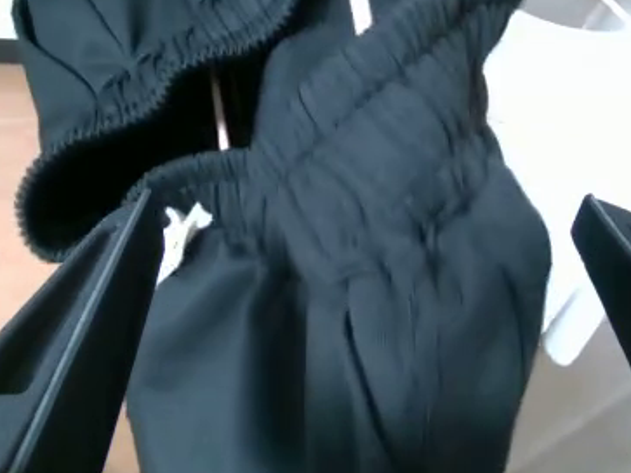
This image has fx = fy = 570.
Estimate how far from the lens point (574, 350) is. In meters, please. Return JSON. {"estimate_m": 0.665}
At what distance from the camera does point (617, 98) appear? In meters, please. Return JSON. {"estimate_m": 0.497}
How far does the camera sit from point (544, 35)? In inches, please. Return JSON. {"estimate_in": 18.0}
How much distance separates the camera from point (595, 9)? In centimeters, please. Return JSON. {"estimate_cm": 71.2}
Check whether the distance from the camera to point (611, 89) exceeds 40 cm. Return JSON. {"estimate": true}
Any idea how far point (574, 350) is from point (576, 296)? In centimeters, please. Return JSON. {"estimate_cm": 6.9}
